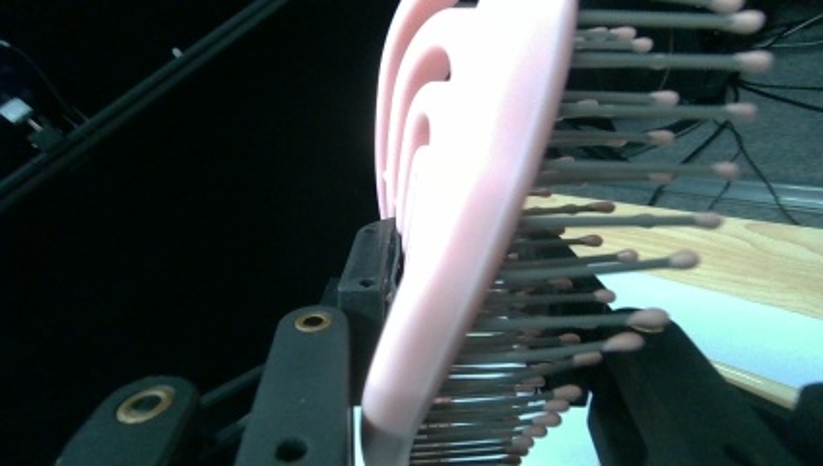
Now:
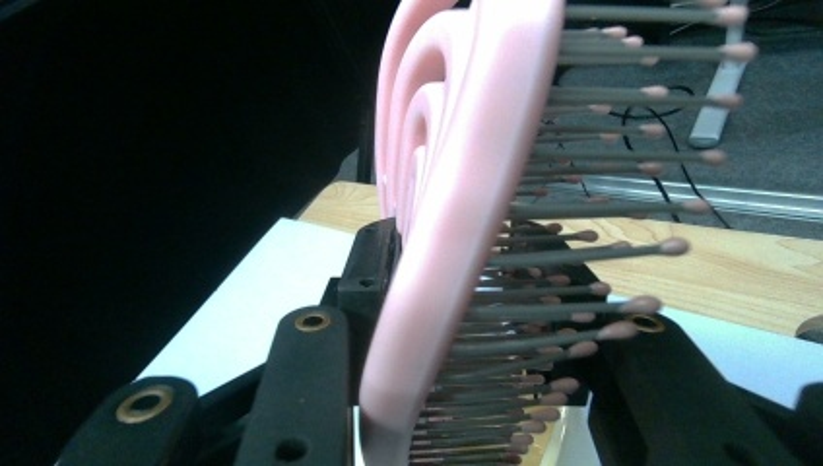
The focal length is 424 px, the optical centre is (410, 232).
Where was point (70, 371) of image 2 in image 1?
[247, 345]
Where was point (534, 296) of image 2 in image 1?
on the gripper
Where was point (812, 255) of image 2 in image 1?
out of view
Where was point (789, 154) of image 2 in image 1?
out of view
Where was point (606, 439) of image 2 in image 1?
on the gripper
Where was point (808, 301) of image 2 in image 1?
out of view
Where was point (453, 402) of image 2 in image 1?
moved
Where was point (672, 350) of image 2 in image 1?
on the gripper
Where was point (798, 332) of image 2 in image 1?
out of view
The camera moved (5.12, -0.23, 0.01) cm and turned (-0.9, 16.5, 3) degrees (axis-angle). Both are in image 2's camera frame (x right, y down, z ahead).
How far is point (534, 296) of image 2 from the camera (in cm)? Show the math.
In image 1: it moves with the camera, so can't triangulate
Depth by eye ≈ 7.3 cm
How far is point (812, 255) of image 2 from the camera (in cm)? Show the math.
In image 1: out of view, so can't triangulate
Depth by eye ≈ 29.7 cm
